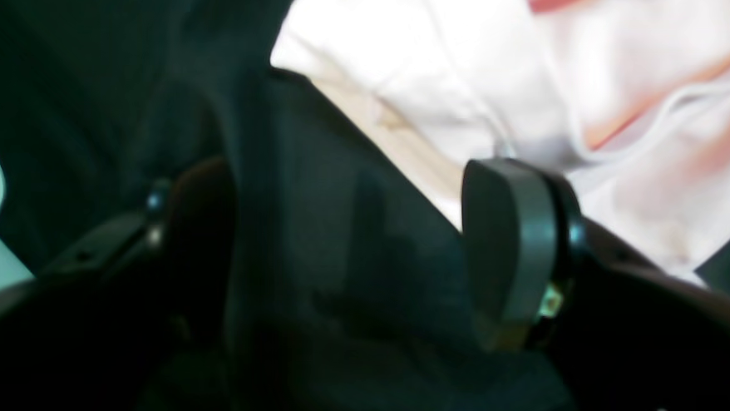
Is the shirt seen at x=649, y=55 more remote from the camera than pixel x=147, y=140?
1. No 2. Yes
1
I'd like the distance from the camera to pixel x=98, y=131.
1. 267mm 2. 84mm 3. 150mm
1
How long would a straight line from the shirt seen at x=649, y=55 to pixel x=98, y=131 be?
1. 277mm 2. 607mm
1
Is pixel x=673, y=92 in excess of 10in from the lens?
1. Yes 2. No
2
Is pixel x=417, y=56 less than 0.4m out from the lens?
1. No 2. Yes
2
